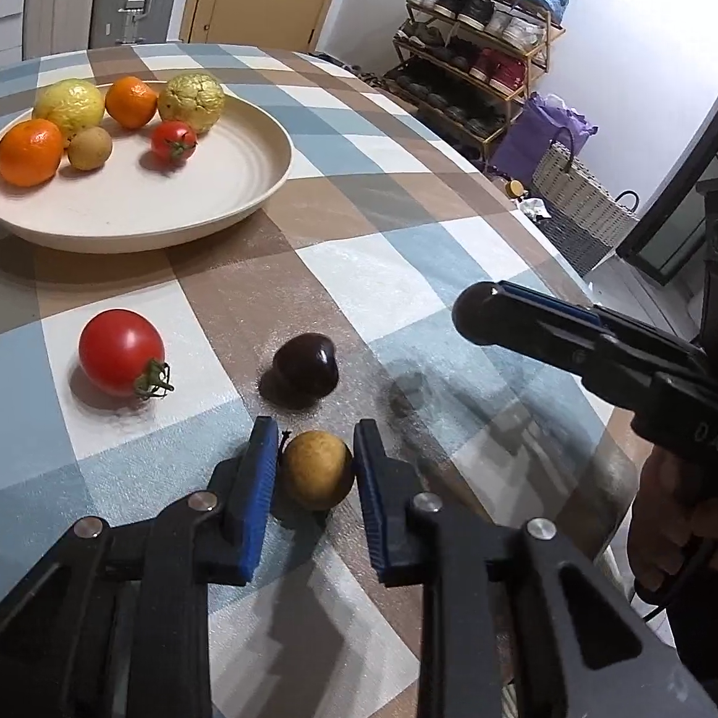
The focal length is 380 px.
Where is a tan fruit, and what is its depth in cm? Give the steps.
Pixel: (316, 468)
Endpoints: (285, 446), (348, 493)
Apparent size = sqrt((348 - 285)^2 + (493 - 446)^2) = 79 px
Actual size: about 2.6 cm
Depth = focal length * actual size / apparent size = 380 * 2.6 / 79 = 12.5 cm
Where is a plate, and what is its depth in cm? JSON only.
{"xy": [225, 190], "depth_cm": 23.7}
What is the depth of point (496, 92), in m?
1.287
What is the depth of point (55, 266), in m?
0.165
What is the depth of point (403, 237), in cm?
27.0
